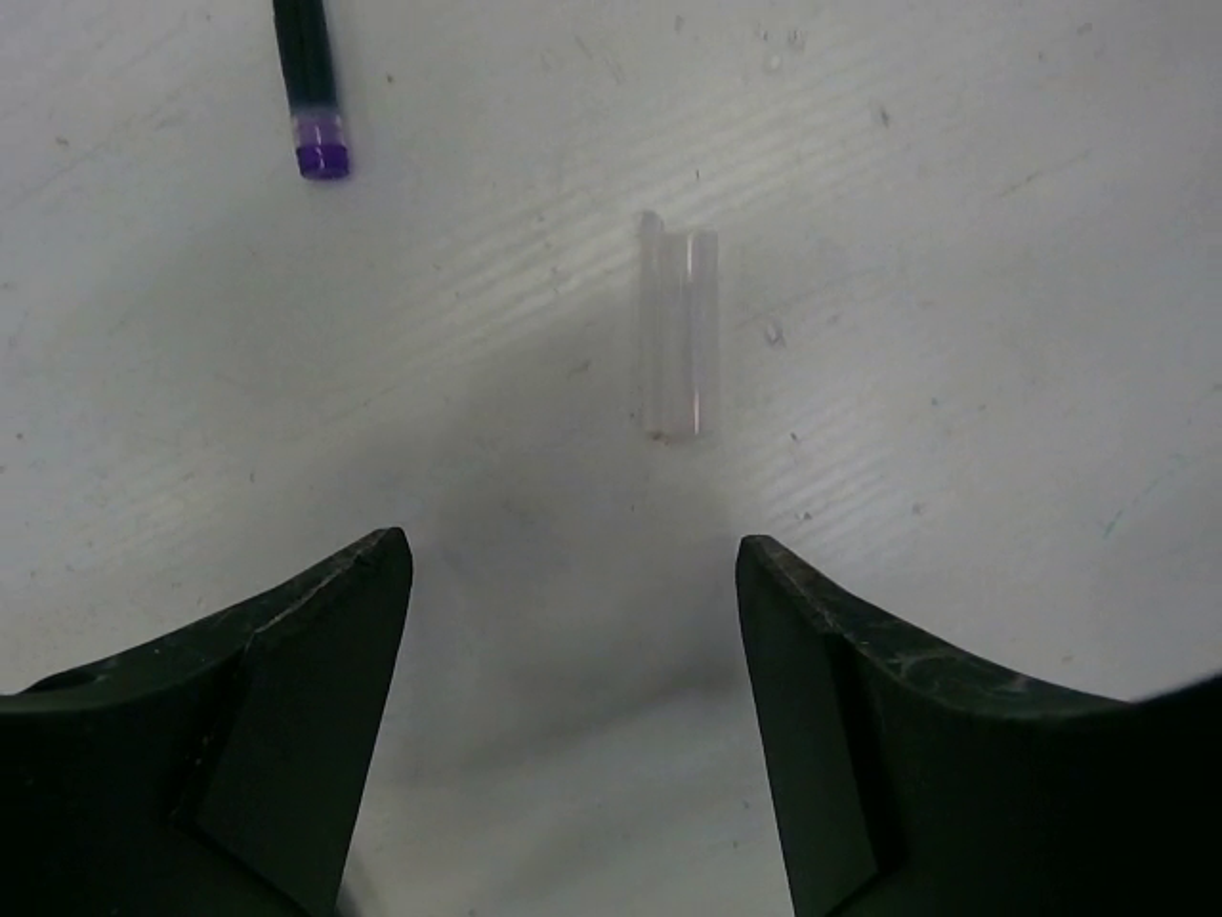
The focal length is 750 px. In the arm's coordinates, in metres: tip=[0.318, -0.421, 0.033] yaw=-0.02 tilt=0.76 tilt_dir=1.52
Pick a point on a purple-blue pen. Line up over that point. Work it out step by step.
Purple-blue pen: pixel (302, 39)
Where the gripper would land: (570, 536)
Offset right in the picture ≈ -0.050 m
Offset up in the picture ≈ 0.097 m
Picture right, in the arm's axes = (cos(yaw), sin(yaw)) = (cos(-0.02), sin(-0.02)) = (1.000, -0.020)
Picture up, in the arm's axes = (-sin(yaw), cos(yaw)) = (0.020, 1.000)
Move = offset right * picture right + offset up * picture up = -0.050 * (1.000, -0.020) + 0.097 * (0.020, 1.000) = (-0.048, 0.098) m
New position = tip + move = (0.318, -0.421) + (-0.048, 0.098) = (0.270, -0.323) m
Distance to move = sqrt((-0.048)^2 + 0.098^2) = 0.109 m
Already lined up (within 0.02 m)? 0.109 >= 0.02, so no
